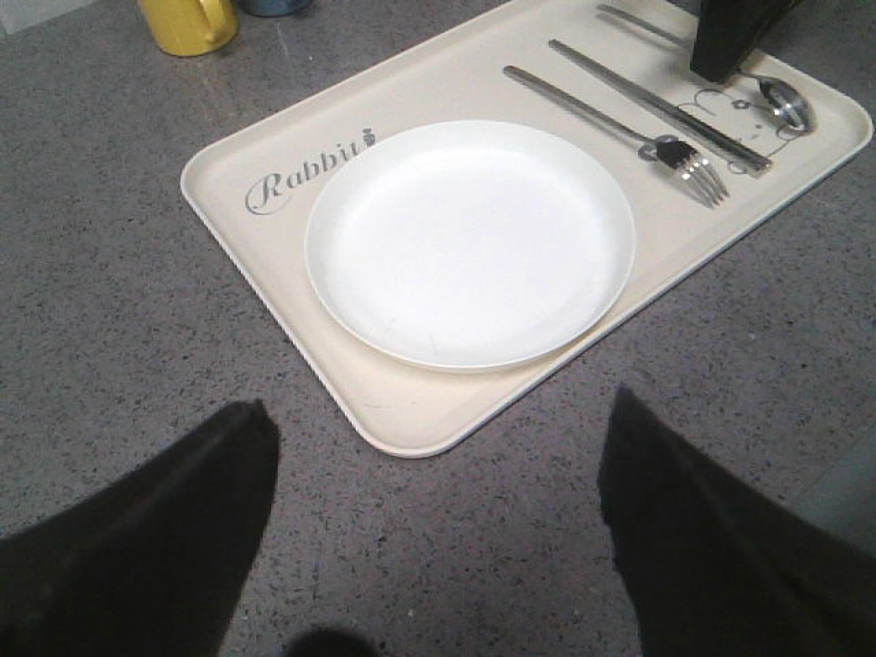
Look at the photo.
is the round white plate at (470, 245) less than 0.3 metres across Yes.
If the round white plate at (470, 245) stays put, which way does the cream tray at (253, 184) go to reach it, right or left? Right.
